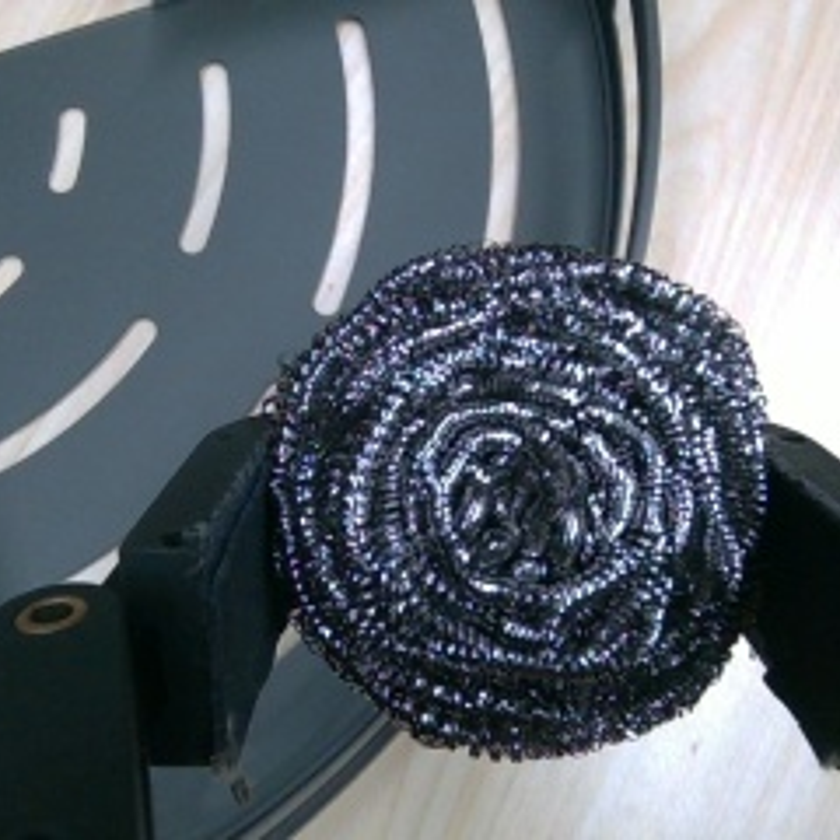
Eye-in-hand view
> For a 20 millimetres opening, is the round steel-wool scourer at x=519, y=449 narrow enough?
No
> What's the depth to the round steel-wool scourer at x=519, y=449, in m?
About 0.081 metres.
